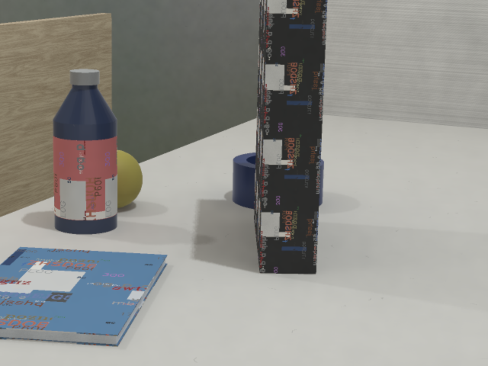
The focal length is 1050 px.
**Question:** Tell me how far into the scene the book at column 74, row 294 sits, measured from the camera. Tell me briefly.
**Answer:** 86.9 centimeters from the camera.

**Question:** Which is closer to the camera if you compare the bottle at column 85, row 159 and the spot at column 425, row 85? Tell me briefly.
**Answer:** The bottle at column 85, row 159, by the look of it.

**Question:** Of the spot at column 313, row 25 and the spot at column 232, row 107, which has the smaller depth? Tell me briefly.
**Answer:** That would be the spot at column 313, row 25.

**Question:** Which of the spot at column 85, row 147 and the spot at column 160, row 1 is the camera farther from? Tell me briefly.
**Answer:** The spot at column 160, row 1 is further away.

**Question:** Who is nearer to the camera, the spot at column 30, row 246 or the spot at column 394, row 174? Tell me briefly.
**Answer:** The nearer one is the spot at column 30, row 246.

**Question:** What is the true 3D distance from the book at column 74, row 294 to the bottle at column 85, row 159? Tell me briefly.
**Answer:** About 22.7 centimeters apart.

